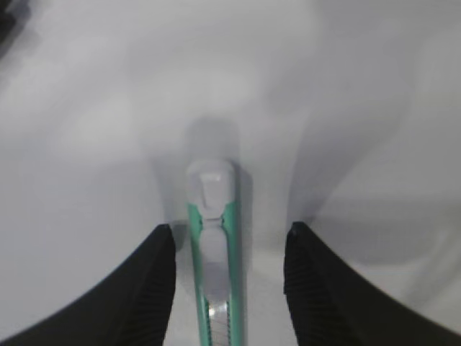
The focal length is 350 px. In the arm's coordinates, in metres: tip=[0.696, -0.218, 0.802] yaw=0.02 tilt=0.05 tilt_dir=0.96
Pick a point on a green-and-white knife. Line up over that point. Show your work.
Green-and-white knife: pixel (214, 246)
Spot straight below the gripper: (228, 233)
Gap right in the image: about -0.005 m
Gap up in the image: about 0.001 m
Image right, in the arm's axes = (cos(yaw), sin(yaw)) = (cos(0.02), sin(0.02)) = (1.000, 0.020)
Image up, in the arm's axes = (-sin(yaw), cos(yaw)) = (-0.020, 1.000)
Move = gap right * image right + gap up * image up = -0.005 * (1.000, 0.020) + 0.001 * (-0.020, 1.000) = (-0.005, 0.001) m
Goal = tip + move = (0.696, -0.218) + (-0.005, 0.001) = (0.691, -0.217) m
Distance to move = sqrt((-0.005)^2 + 0.001^2) = 0.005 m
Already lined up (within 0.02 m)? 0.005 < 0.02, so yes
